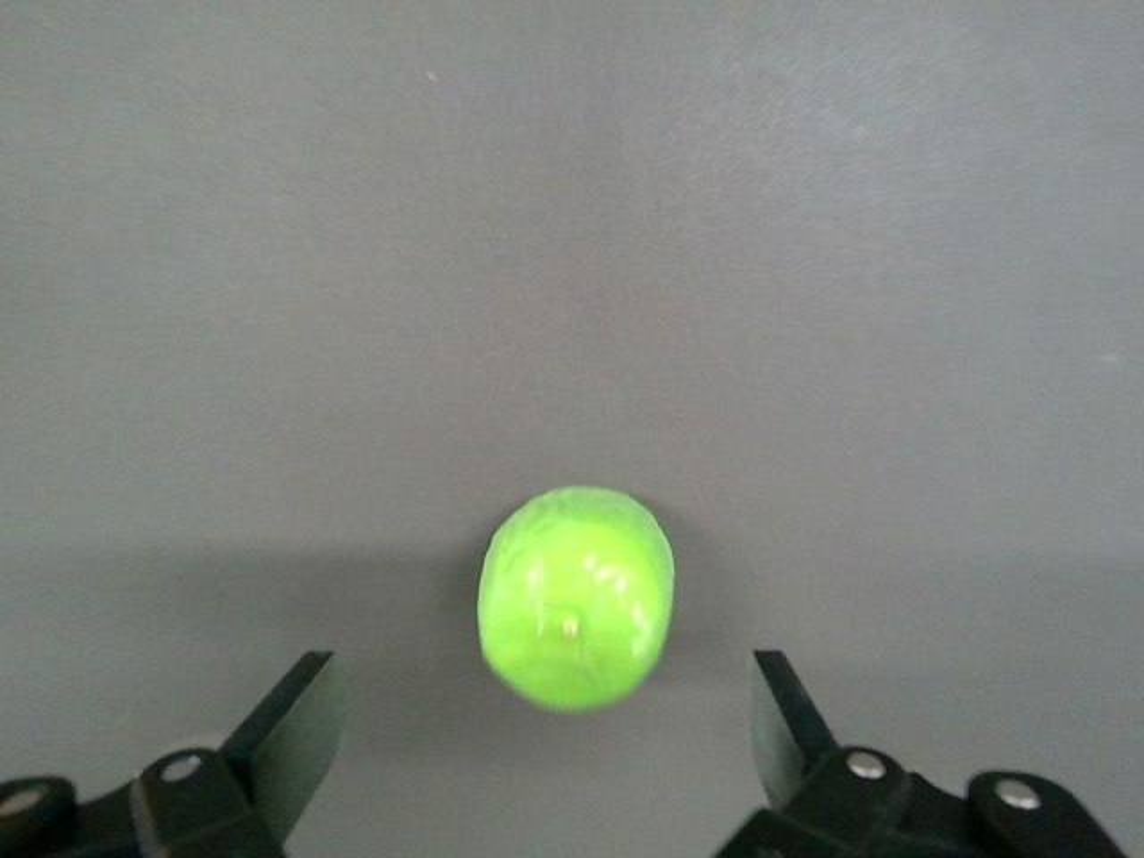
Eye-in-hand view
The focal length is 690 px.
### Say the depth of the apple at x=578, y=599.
Around 0.229 m.

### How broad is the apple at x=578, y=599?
Around 0.070 m.

